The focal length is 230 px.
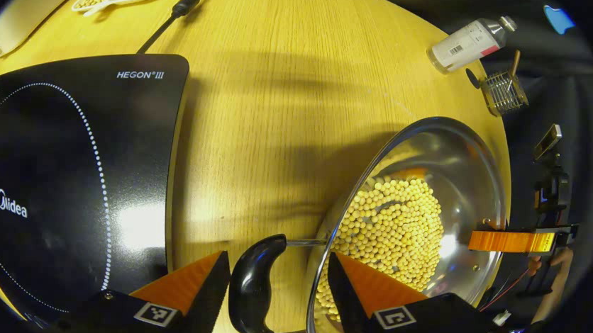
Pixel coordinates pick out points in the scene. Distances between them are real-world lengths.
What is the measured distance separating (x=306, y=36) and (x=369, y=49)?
9.1 cm

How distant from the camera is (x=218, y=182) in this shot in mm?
173

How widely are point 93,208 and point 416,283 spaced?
0.331 m

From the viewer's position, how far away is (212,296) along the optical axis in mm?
95

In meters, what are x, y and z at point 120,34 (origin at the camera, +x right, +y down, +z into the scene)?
(-0.183, -0.160, 0.143)

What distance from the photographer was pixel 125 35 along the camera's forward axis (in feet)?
0.476

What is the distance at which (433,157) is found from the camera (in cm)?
20.9

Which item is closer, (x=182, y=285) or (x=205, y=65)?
(x=182, y=285)

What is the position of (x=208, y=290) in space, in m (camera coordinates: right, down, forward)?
(-0.043, 0.072, 0.093)

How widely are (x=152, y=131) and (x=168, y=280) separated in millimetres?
96

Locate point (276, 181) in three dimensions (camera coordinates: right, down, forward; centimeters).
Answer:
(-1.6, 1.4, 18.9)

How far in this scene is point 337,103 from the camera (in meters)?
0.219

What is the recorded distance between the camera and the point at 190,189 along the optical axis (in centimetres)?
16.4

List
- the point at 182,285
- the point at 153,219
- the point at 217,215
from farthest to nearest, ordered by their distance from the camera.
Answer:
the point at 217,215, the point at 153,219, the point at 182,285

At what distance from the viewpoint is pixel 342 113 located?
21.9 cm

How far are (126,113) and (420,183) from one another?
28.3 centimetres

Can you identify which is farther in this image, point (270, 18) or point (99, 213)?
point (270, 18)

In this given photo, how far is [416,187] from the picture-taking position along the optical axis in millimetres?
231

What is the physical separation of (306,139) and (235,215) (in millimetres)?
97

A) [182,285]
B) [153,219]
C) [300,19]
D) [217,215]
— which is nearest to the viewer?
[182,285]

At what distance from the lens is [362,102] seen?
23.0 centimetres

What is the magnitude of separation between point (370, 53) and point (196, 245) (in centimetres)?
31.2

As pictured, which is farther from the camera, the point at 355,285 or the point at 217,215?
the point at 217,215
